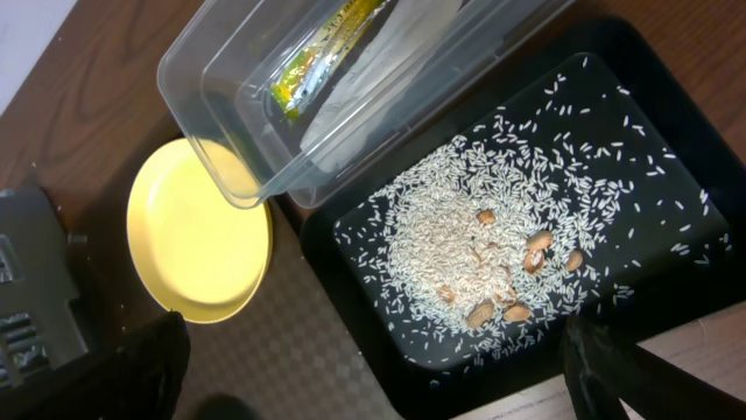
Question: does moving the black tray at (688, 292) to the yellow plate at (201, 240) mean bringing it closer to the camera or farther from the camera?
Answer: farther

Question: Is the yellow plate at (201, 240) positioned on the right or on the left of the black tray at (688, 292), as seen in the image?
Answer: left

